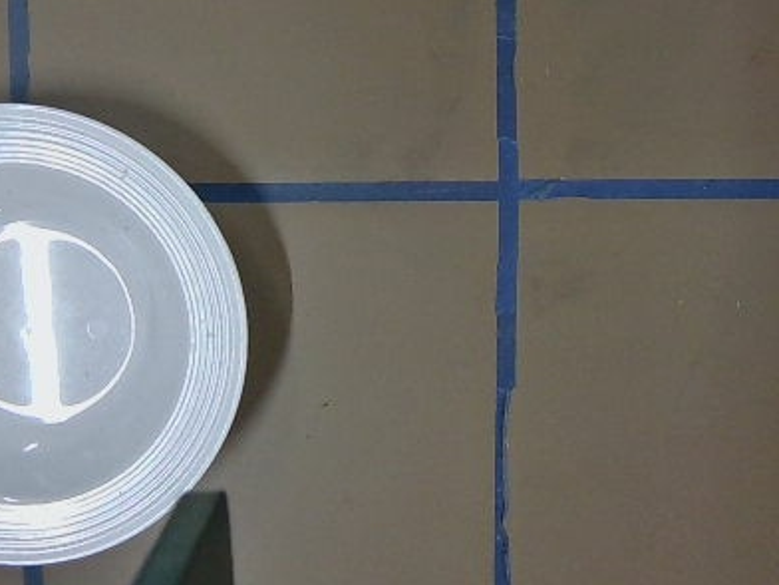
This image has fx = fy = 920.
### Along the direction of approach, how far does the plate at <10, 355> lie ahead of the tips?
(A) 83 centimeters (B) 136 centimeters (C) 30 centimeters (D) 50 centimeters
(C) 30 centimeters

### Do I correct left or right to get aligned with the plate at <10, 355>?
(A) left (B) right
(A) left

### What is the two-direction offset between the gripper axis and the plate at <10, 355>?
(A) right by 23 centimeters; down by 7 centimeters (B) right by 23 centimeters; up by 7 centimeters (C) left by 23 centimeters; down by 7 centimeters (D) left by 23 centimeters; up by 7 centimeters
(C) left by 23 centimeters; down by 7 centimeters

